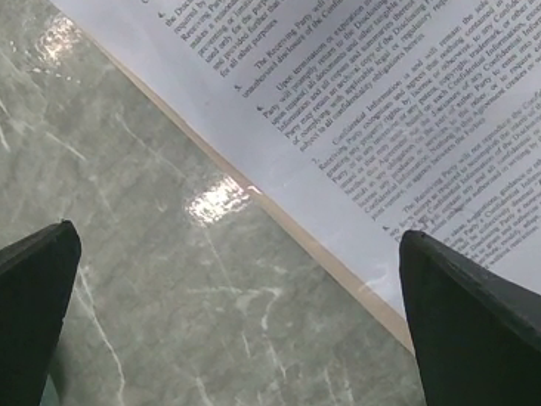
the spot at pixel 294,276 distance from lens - 282 mm
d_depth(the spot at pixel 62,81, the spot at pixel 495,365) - 149 mm
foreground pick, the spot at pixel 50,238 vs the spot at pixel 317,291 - The spot at pixel 50,238
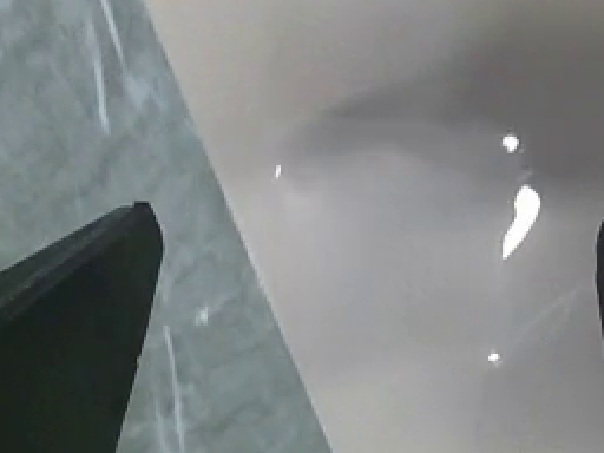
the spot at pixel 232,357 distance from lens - 222 mm
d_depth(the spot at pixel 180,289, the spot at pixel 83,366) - 94 mm
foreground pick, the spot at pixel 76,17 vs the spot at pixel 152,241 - The spot at pixel 152,241
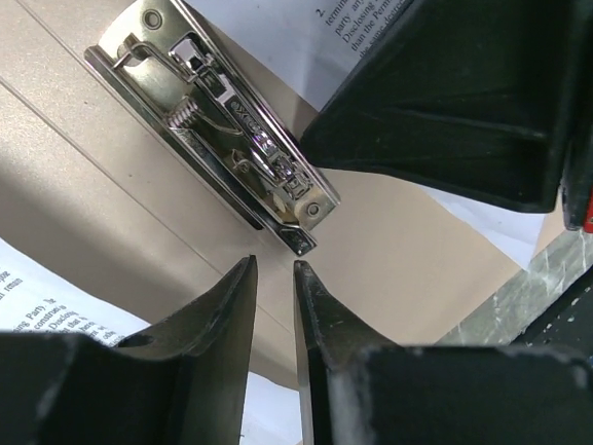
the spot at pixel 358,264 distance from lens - 180 mm
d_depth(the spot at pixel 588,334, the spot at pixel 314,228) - 93 mm
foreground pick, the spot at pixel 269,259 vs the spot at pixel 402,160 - The spot at pixel 402,160
